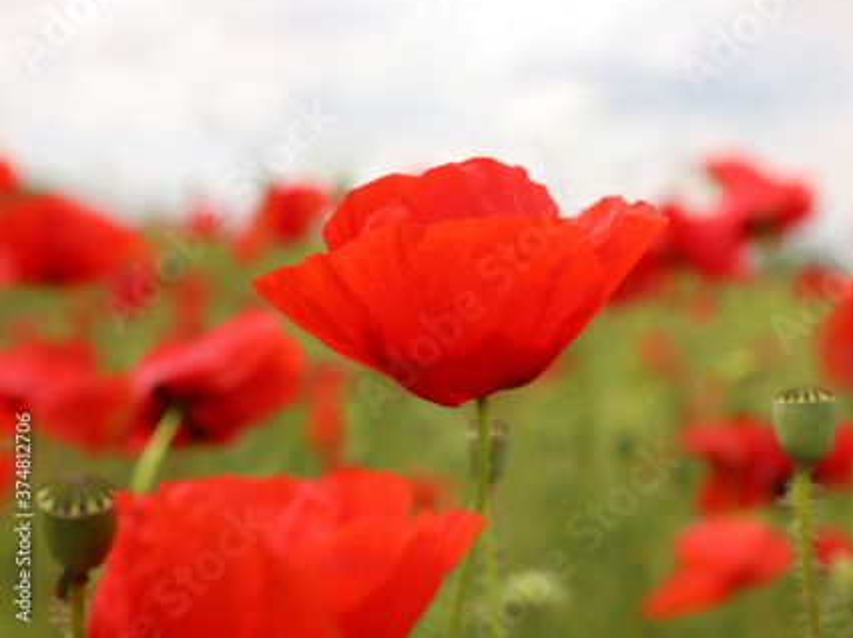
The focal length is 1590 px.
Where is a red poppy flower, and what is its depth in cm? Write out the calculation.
Pixel: (460, 275)
Edges: (267, 299), (653, 239)
Span in the image = √((653 − 267)² + (299 − 239)²) = 391 px
Real span ≈ 6.5 cm
Depth = focal length × real span ÷ span in the image = 1590 × 6.5 ÷ 391 = 26.4 cm
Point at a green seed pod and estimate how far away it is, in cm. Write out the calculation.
Pixel: (77, 520)
Edges: (75, 474), (81, 572)
Span in the image = √((81 − 75)² + (572 − 474)²) = 98 px
Real span ≈ 1.5 cm
Depth = focal length × real span ÷ span in the image = 1590 × 1.5 ÷ 98 = 24.3 cm
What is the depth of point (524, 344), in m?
0.27
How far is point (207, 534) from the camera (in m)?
0.23
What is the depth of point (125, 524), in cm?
24.1
